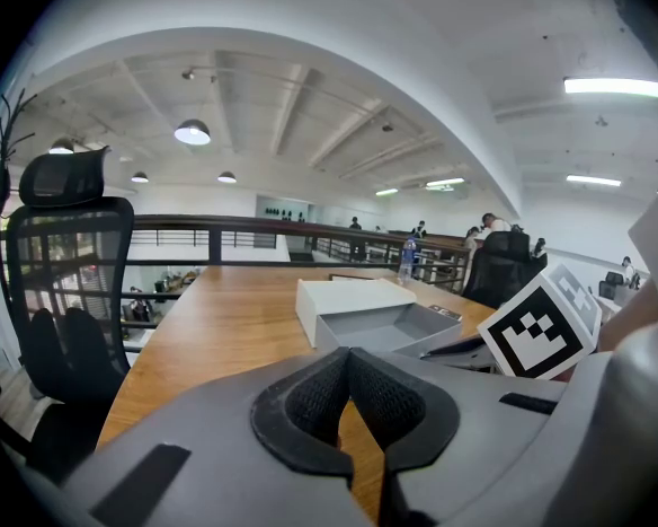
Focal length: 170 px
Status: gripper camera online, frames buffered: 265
depth check: point x=276, y=360 vs point x=356, y=328, which is farther
Point x=356, y=328.

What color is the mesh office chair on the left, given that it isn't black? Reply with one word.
Black

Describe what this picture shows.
A gripper is held over a wooden table with an open box on it, in a white-walled office with black mesh chairs, a railing and people in the background.

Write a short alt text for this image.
Wide-angle view from a gripper facing a wooden table in a bright, open office.

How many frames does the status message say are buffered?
265 frames

How far off is the box at x=352, y=297 from whoever took this picture, in metres?
0.34 m.

